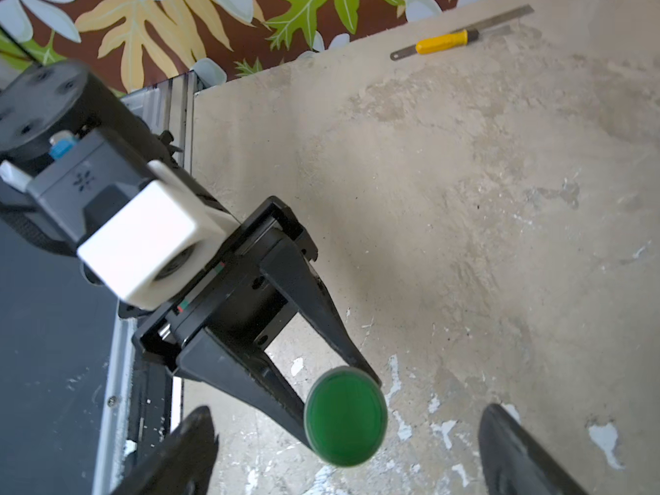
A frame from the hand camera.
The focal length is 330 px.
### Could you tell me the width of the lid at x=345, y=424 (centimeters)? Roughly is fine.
My estimate is 3 centimeters.

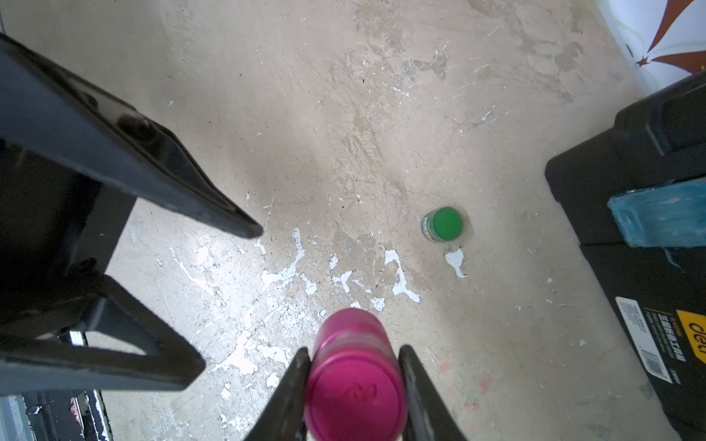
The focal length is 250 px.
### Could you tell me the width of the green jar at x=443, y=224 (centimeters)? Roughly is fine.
My estimate is 4 centimeters.

